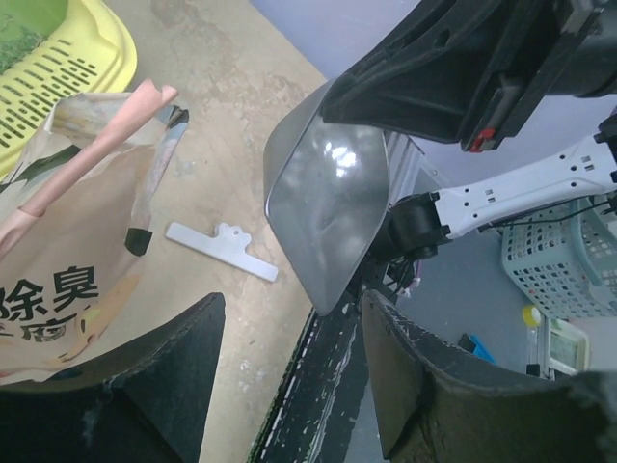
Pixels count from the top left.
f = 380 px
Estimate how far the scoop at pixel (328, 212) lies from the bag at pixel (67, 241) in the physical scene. Approx. 0.130 meters
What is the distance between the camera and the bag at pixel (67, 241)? Approx. 0.179 meters
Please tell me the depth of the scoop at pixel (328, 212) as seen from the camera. Approx. 0.206 meters
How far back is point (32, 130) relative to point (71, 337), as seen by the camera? Approx. 0.067 meters
